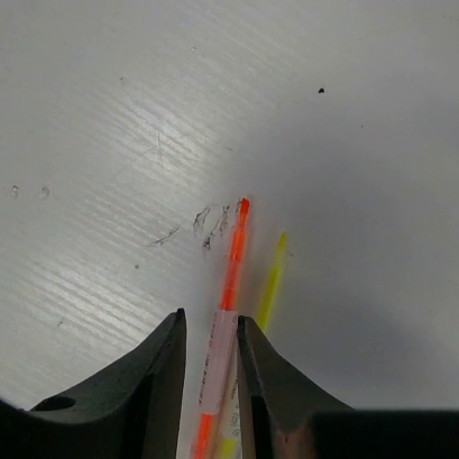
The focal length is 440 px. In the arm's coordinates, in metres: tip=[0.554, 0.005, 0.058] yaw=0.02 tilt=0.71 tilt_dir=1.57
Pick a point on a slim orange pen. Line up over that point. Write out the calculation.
Slim orange pen: pixel (233, 264)
Spot straight below the gripper: (214, 296)
Gap right in the image ≈ 0.008 m
Gap up in the image ≈ 0.015 m
Image right, in the arm's axes = (cos(yaw), sin(yaw)) = (cos(0.02), sin(0.02)) = (1.000, 0.020)
Image up, in the arm's axes = (-sin(yaw), cos(yaw)) = (-0.020, 1.000)
Move = gap right * image right + gap up * image up = 0.008 * (1.000, 0.020) + 0.015 * (-0.020, 1.000) = (0.008, 0.015) m
Goal = tip + move = (0.554, 0.005) + (0.008, 0.015) = (0.562, 0.020) m
Length of the move = sqrt(0.008^2 + 0.015^2) = 0.017 m
Lined up already (within 0.02 m)? 0.017 < 0.02, so yes
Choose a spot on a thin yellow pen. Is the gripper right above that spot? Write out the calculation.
Thin yellow pen: pixel (273, 282)
Spot straight below the gripper: (214, 296)
Gap right in the image ≈ 0.025 m
Gap up in the image ≈ 0.007 m
Image right, in the arm's axes = (cos(yaw), sin(yaw)) = (cos(0.02), sin(0.02)) = (1.000, 0.020)
Image up, in the arm's axes = (-sin(yaw), cos(yaw)) = (-0.020, 1.000)
Move = gap right * image right + gap up * image up = 0.025 * (1.000, 0.020) + 0.007 * (-0.020, 1.000) = (0.025, 0.007) m
Goal = tip + move = (0.554, 0.005) + (0.025, 0.007) = (0.579, 0.012) m
Length of the move = sqrt(0.025^2 + 0.007^2) = 0.026 m
Lined up (within 0.02 m)? 0.026 >= 0.02, so no
